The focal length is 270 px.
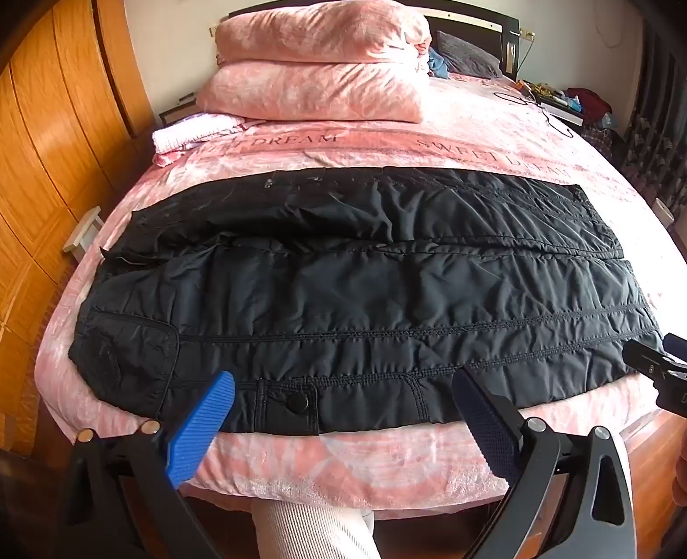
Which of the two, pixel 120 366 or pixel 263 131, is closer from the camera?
pixel 120 366

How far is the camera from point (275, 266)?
0.309 metres

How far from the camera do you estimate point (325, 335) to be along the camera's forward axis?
254 millimetres

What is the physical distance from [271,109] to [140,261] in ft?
1.690

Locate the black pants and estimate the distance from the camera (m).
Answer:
(366, 291), 0.281 m

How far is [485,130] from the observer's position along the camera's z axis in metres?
0.594

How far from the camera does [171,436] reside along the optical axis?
60mm

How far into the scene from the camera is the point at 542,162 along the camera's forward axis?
49.2cm

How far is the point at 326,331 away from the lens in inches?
10.09

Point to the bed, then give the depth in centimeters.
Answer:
(344, 458), 19.3 centimeters

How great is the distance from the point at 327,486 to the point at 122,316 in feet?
1.059

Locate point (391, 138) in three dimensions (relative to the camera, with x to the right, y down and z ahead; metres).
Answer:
(0.104, -0.310, 0.530)

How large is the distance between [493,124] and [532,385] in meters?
0.767

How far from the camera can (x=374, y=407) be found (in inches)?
8.35

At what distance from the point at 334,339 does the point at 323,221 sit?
0.467 feet

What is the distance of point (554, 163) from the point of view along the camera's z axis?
49.9 centimetres

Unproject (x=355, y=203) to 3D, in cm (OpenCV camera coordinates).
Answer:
(1.4, -9.3, 32.4)

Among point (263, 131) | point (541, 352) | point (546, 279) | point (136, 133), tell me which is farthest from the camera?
point (136, 133)

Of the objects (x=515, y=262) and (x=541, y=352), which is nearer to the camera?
(x=541, y=352)
